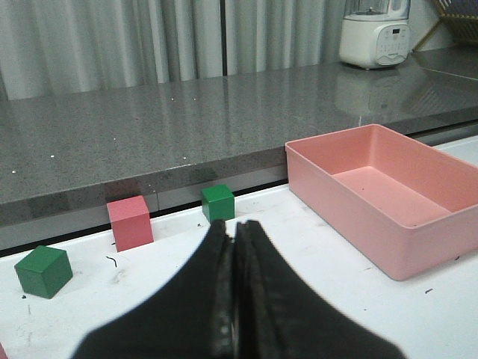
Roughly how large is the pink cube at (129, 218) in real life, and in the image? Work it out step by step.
Real span: about 8.0 cm
Edge pixels: (125, 199), (136, 246)
Span in the image = sqrt((136 - 125)^2 + (246 - 199)^2) = 48 px
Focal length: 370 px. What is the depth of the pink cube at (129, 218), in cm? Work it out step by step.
Depth = focal length * real span / span in the image = 370 * 8.0 / 48 = 61.7 cm
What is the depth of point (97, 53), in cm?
112.0
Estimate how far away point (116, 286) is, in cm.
53.1
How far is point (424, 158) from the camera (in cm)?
71.0
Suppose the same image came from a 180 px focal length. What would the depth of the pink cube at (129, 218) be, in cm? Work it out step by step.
Depth = focal length * real span / span in the image = 180 * 8.0 / 48 = 30.0 cm
